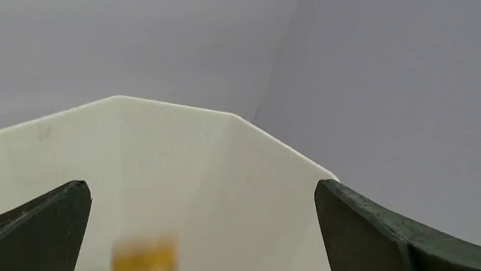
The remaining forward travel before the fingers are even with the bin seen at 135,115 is 11cm.
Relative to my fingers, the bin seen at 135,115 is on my left.
